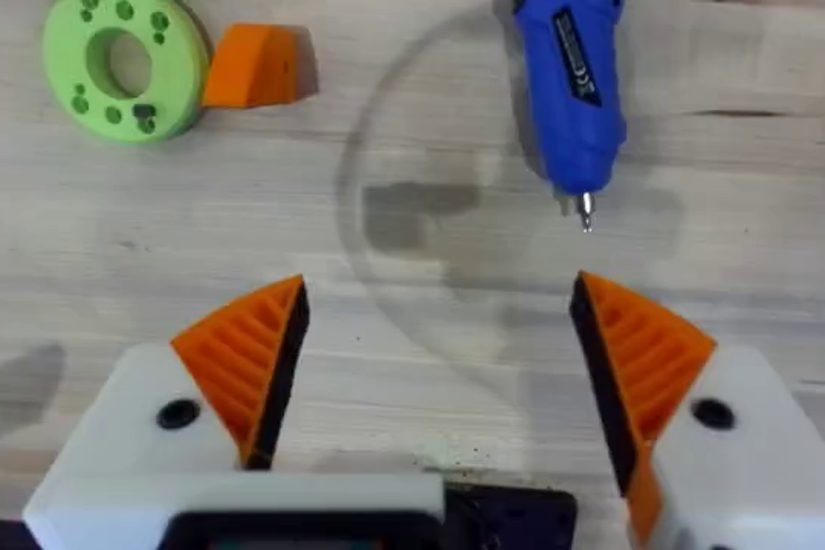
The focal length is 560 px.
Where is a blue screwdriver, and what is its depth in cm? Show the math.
Location: (566, 25)
Edge pixels: (533, 116), (620, 114)
Size in the image = √((620 − 533)² + (116 − 114)²) = 87 px
True size ≈ 4.5 cm
Depth = focal length × true size ÷ size in the image = 560 × 4.5 ÷ 87 = 29.0 cm
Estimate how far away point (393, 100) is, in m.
0.33
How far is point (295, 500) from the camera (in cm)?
9.7
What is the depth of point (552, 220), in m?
0.35
